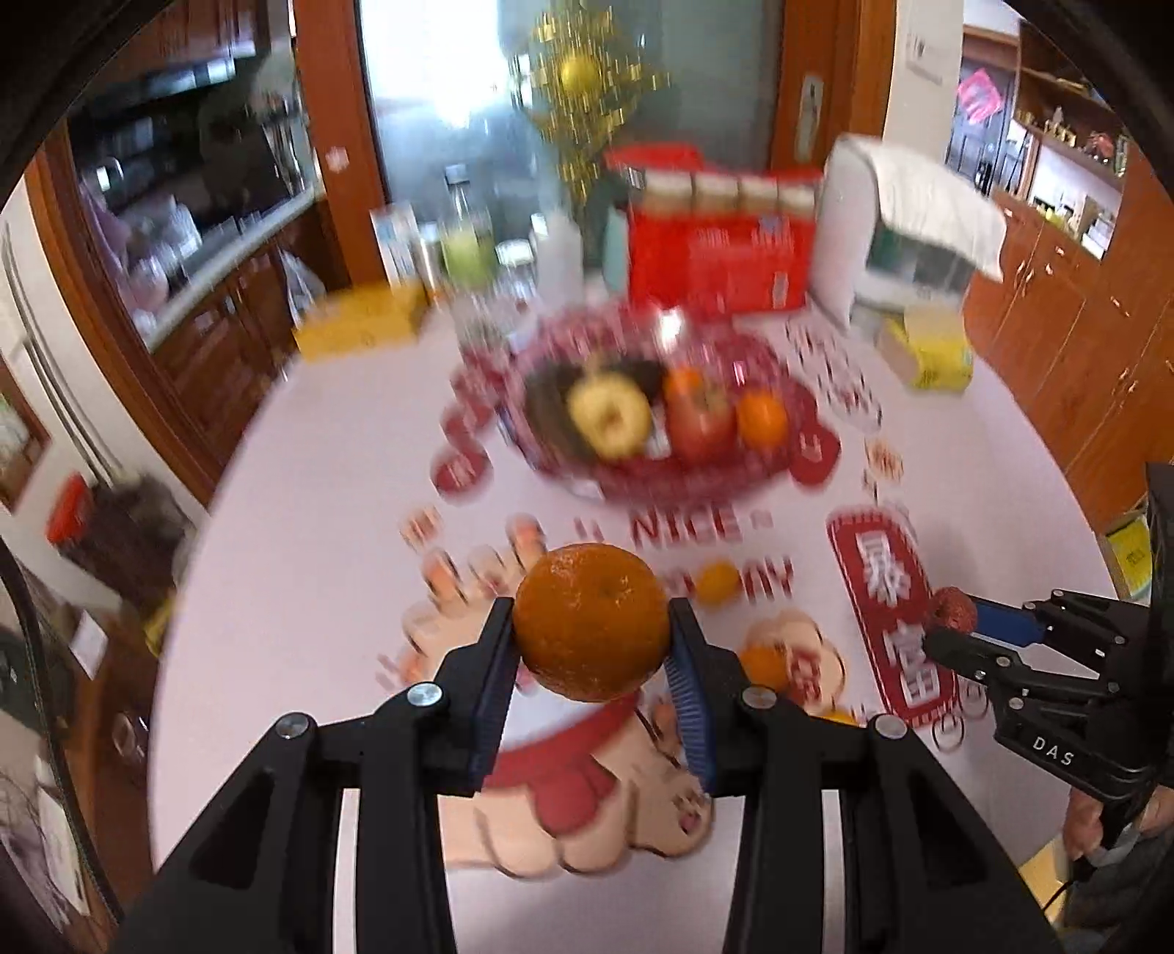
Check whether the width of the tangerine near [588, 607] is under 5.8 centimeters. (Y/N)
Y.
